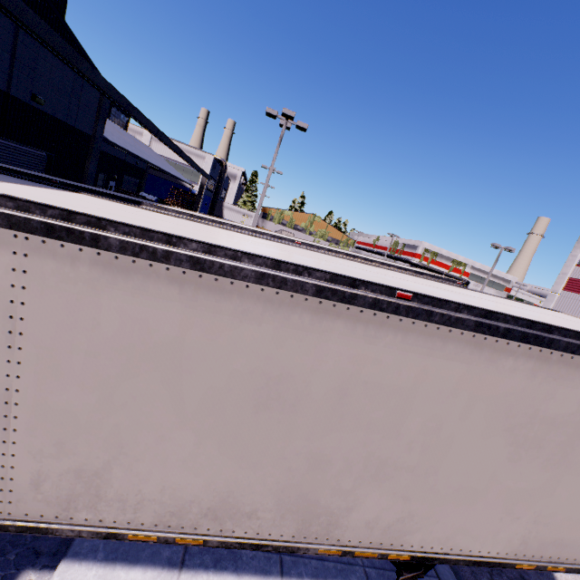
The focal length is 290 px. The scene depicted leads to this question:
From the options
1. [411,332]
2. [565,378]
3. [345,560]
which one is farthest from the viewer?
[345,560]

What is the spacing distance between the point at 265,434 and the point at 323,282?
1458mm

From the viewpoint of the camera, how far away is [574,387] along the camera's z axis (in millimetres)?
2846

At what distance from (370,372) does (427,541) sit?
219 centimetres

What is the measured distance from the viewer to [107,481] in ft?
8.29

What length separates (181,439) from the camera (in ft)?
8.23

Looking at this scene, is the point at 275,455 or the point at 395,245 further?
the point at 395,245

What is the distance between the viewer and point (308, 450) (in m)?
2.68

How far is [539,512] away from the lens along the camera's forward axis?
3203 millimetres

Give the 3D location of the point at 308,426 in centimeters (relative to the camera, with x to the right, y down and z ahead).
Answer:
(17, 123, 262)

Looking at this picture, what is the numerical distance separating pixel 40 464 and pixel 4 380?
0.80 metres

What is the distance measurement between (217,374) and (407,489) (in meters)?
2.27

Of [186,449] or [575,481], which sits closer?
[186,449]

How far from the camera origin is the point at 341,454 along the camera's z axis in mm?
2729

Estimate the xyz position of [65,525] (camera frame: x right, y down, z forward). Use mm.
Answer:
(-1989, 2086, 2572)

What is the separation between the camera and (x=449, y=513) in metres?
3.06

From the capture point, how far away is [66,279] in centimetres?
210

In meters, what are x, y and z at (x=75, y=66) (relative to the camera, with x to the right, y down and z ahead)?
(-3.24, -3.38, 4.39)

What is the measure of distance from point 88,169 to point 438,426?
19.2 metres

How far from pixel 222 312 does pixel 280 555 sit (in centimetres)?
376

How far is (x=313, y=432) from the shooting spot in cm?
264

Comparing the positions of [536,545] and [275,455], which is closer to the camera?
[275,455]

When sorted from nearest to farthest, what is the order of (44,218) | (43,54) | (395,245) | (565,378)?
(44,218), (565,378), (43,54), (395,245)
